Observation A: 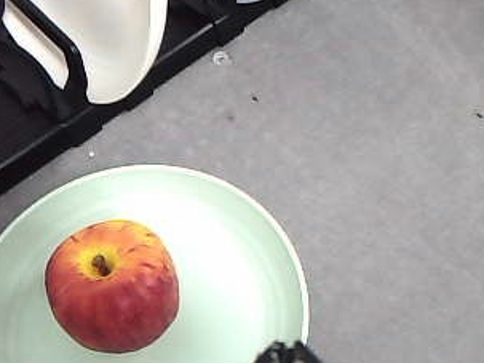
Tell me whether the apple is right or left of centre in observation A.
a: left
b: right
a
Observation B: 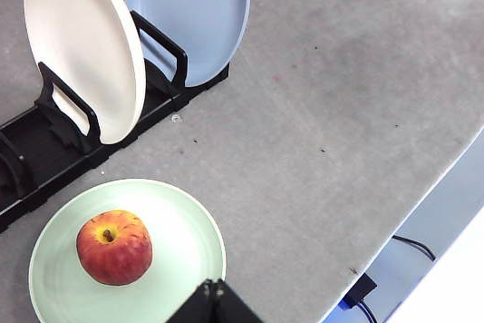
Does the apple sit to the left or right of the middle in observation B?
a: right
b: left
b
